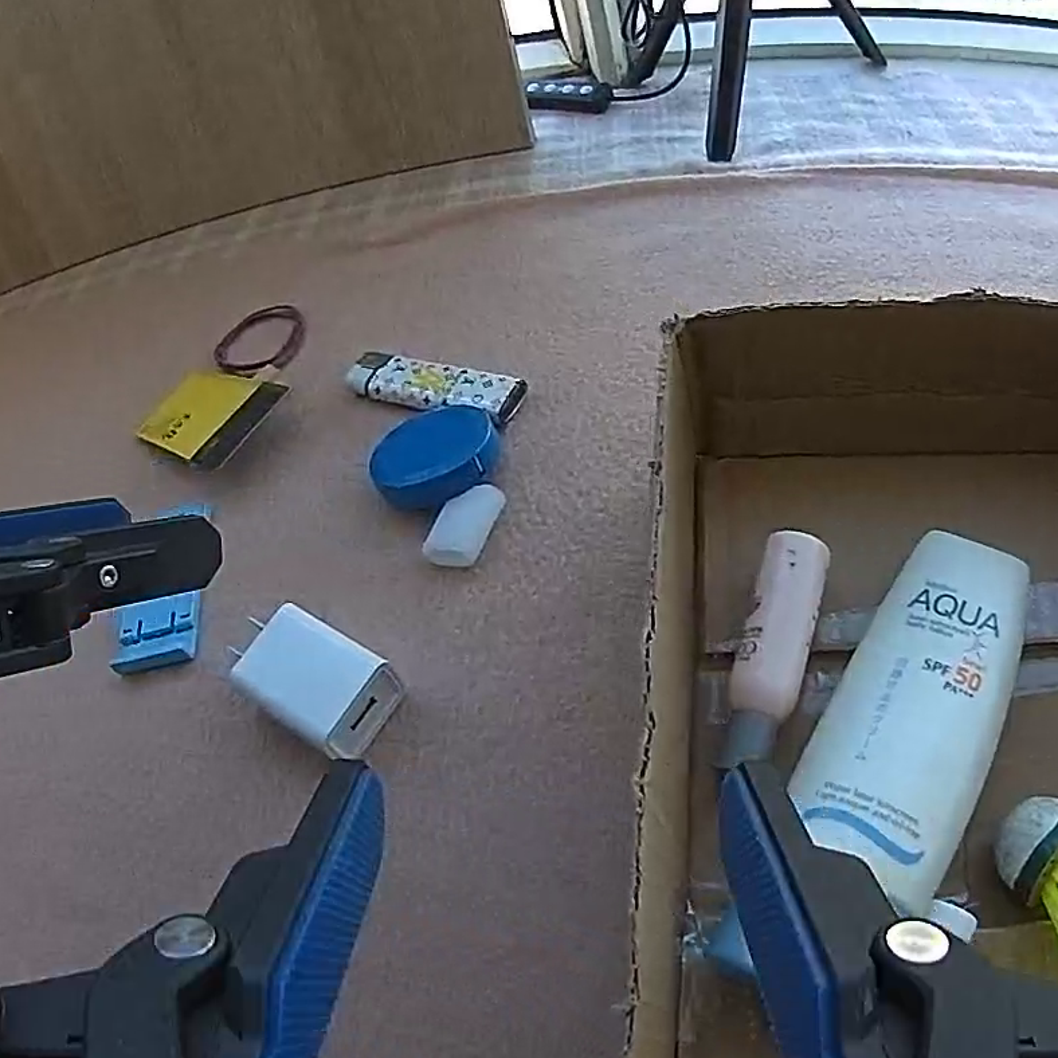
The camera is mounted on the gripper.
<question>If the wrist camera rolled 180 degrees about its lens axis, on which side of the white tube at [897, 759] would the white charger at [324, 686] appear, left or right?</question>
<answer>right</answer>
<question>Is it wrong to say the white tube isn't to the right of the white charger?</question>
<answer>yes</answer>
